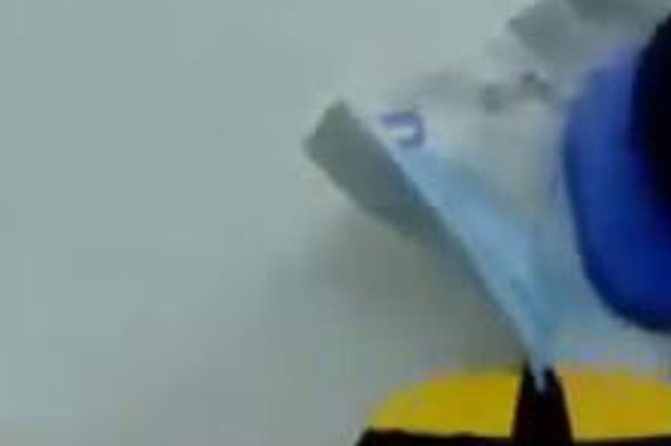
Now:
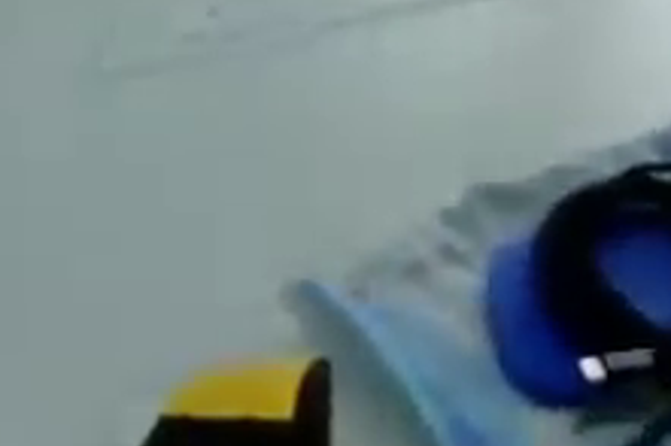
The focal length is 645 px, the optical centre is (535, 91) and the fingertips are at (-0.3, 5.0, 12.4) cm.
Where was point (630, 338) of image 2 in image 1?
out of view
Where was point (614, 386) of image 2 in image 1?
out of view
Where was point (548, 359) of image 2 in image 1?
[656, 266]
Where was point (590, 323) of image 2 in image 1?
out of view
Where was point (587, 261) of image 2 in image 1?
out of view
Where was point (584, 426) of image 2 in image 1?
out of view
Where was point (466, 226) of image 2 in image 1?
[544, 43]
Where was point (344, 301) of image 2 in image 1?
[392, 147]
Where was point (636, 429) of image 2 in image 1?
out of view
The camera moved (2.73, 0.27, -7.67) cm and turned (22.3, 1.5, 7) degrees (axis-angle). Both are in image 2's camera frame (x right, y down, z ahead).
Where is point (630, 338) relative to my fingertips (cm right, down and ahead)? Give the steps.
Match in image 1: out of view, so can't triangulate
Depth: about 19.9 cm
Right of the camera: about 3.1 cm
Down from the camera: about 8.1 cm
Offset = (right, down, depth) - fingertips = (3.1, 8.1, 19.9) - (-0.3, 5.0, 12.4) = (3.4, 3.1, 7.5) cm
Would the fingertips close on that exact spot? no
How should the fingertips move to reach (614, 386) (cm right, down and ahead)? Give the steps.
Match in image 1: out of view, so can't triangulate
Depth: about 18.1 cm
Right of the camera: about 2.4 cm
Down from the camera: about 9.0 cm
Offset = (right, down, depth) - fingertips = (2.4, 9.0, 18.1) - (-0.3, 5.0, 12.4) = (2.7, 4.0, 5.7) cm
Would the fingertips close on that exact spot? no
